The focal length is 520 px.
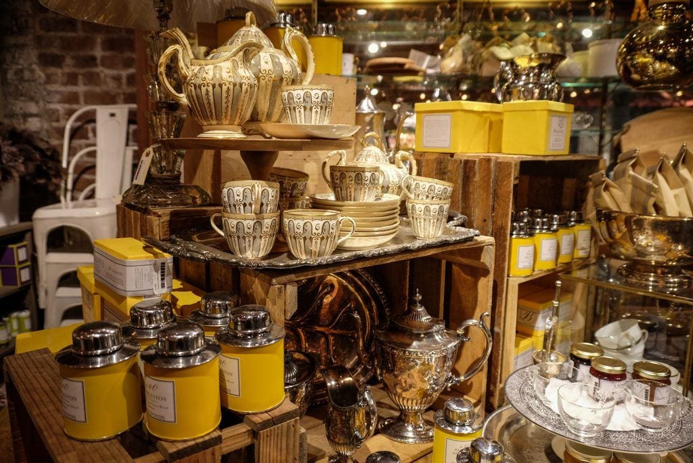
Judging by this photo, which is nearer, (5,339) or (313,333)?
(313,333)

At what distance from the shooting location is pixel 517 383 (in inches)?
49.8

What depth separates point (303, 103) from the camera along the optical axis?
0.93m

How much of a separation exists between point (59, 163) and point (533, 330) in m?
2.53

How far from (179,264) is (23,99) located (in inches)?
85.4

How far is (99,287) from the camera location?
113cm

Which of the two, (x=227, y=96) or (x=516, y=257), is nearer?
(x=227, y=96)

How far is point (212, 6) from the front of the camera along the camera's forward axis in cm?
125

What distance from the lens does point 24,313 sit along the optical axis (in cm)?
262

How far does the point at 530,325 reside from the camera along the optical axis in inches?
61.1

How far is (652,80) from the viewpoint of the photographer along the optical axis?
1.40 m

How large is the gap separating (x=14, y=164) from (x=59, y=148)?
0.47 m

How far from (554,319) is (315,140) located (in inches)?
35.7

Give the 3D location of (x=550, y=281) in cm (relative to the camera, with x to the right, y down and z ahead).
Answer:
(67, 16, 170)

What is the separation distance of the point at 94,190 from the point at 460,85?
2102mm

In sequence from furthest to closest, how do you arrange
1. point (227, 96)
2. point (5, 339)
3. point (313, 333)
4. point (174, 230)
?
1. point (5, 339)
2. point (313, 333)
3. point (174, 230)
4. point (227, 96)

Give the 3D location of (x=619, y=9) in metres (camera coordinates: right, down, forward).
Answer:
(1.27, -1.03, 2.42)

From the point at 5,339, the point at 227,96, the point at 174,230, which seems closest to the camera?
the point at 227,96

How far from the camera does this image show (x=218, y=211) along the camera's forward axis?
3.95 feet

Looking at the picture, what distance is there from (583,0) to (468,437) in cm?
232

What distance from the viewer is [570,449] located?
113cm

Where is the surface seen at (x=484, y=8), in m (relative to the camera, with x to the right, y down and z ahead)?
(0.70, -1.14, 2.65)
